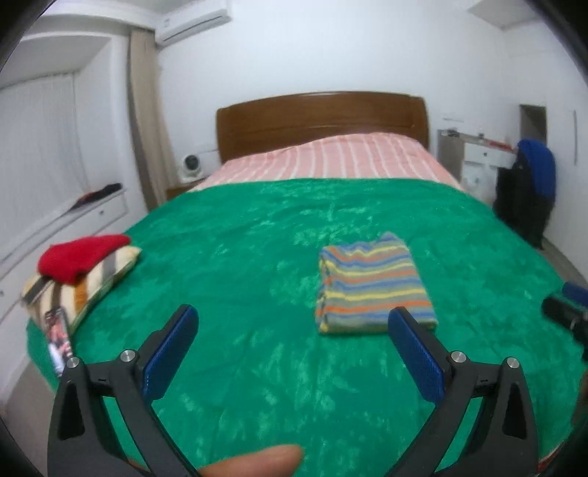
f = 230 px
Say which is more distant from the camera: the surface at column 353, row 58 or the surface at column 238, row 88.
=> Looks like the surface at column 238, row 88.
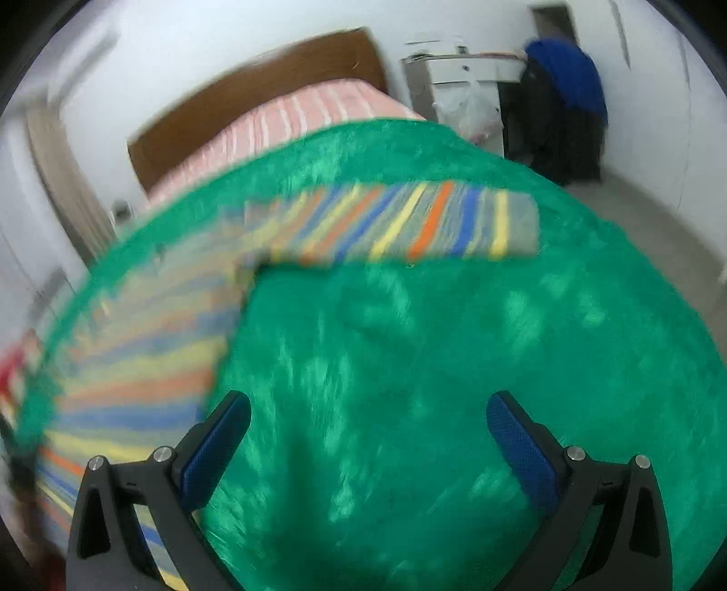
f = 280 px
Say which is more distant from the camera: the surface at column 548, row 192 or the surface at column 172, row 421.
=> Looks like the surface at column 548, row 192.
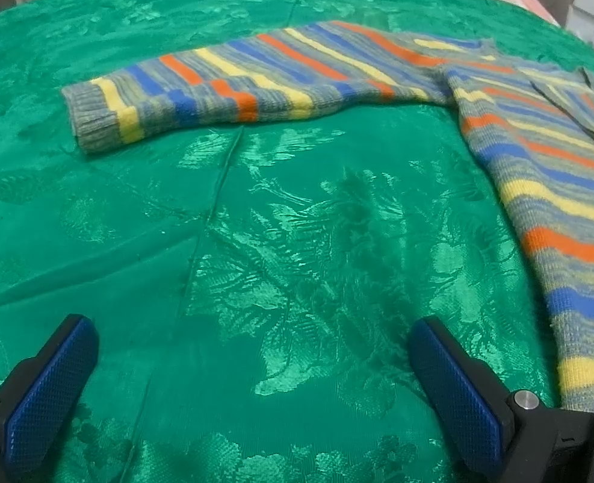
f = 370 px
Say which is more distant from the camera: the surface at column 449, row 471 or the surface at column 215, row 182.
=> Looks like the surface at column 215, row 182.
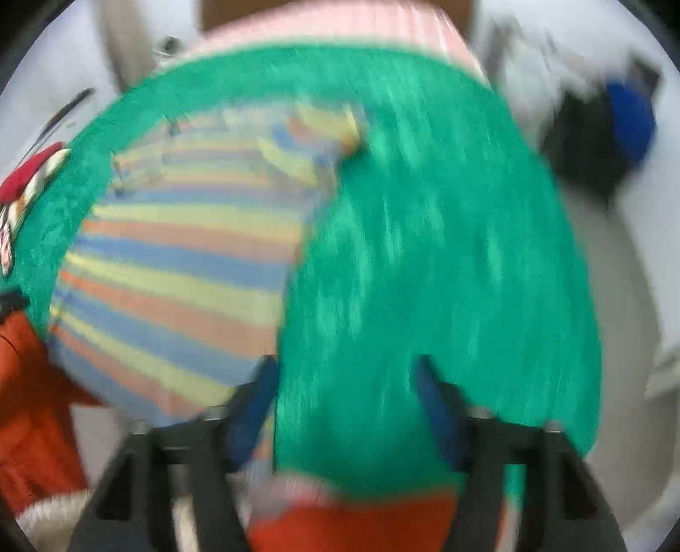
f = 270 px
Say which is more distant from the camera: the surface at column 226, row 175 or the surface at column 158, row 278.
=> Looks like the surface at column 226, row 175.
